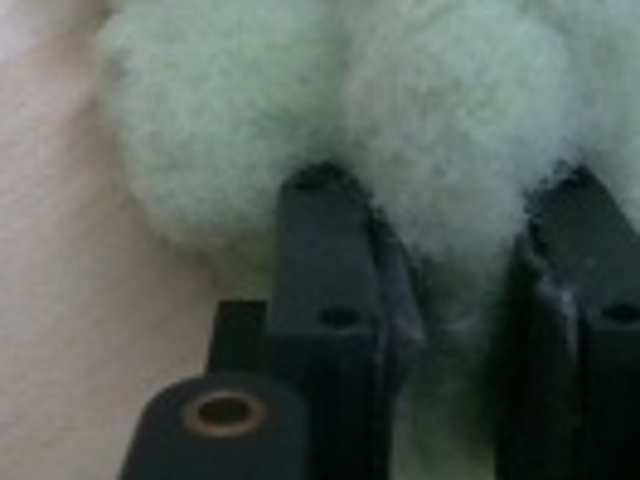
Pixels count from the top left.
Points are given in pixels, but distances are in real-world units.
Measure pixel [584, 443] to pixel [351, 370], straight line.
1.7 cm.
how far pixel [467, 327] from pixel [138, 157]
3.4 cm.
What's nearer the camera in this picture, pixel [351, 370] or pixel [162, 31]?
Pixel [351, 370].
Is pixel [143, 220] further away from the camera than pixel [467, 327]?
Yes.
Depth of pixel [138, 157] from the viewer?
9.8 cm.
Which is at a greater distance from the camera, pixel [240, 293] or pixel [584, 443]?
Pixel [240, 293].
